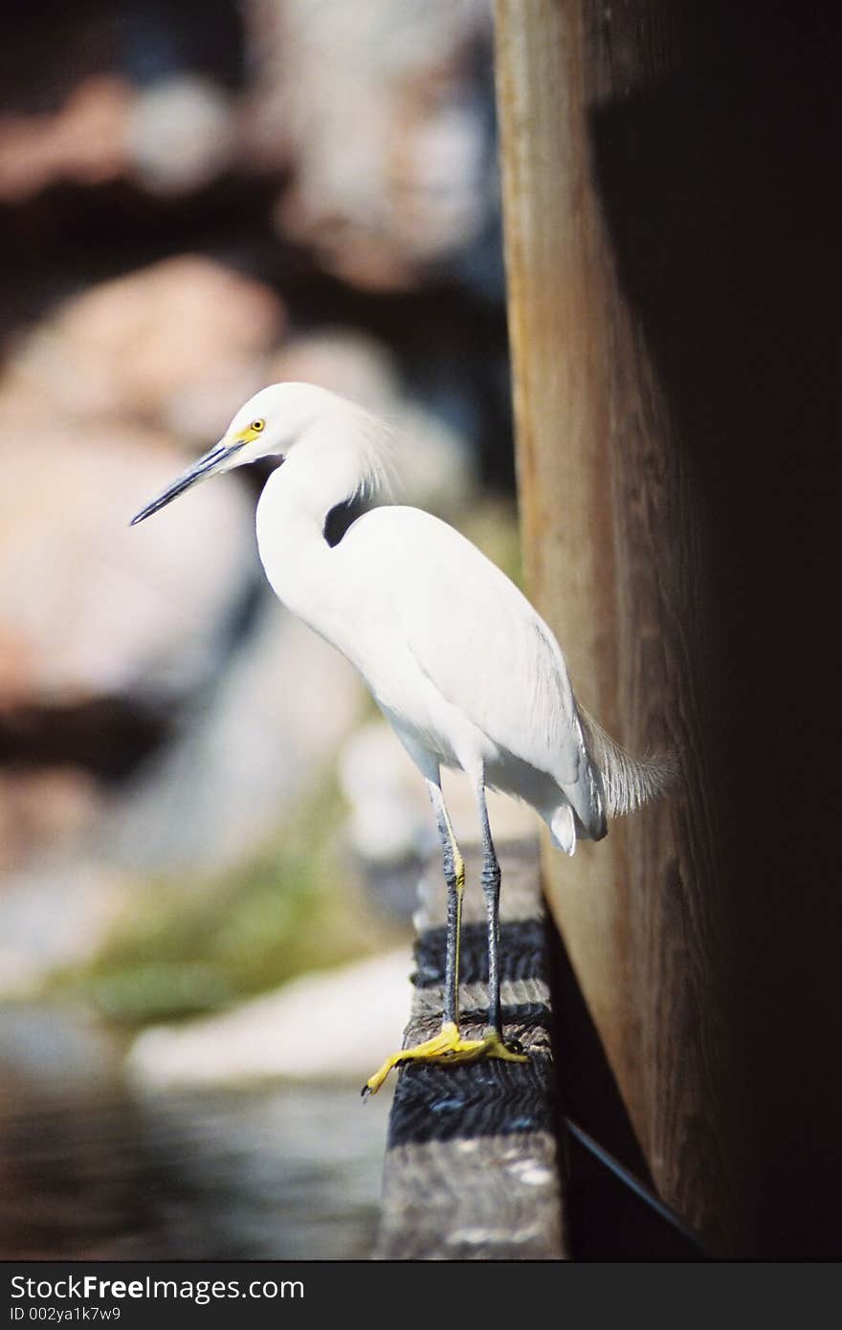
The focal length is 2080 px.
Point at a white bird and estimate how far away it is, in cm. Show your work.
Pixel: (425, 654)
Edges: (281, 384), (520, 1059)
Apparent size = √((520 − 281)² + (1059 − 384)²) = 716 px
Physical size ≈ 54.0 cm
Depth = focal length × physical size / apparent size = 2080 × 54.0 / 716 = 156.9 cm
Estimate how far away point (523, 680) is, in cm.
157.2
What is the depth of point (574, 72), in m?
1.789
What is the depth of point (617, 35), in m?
1.728
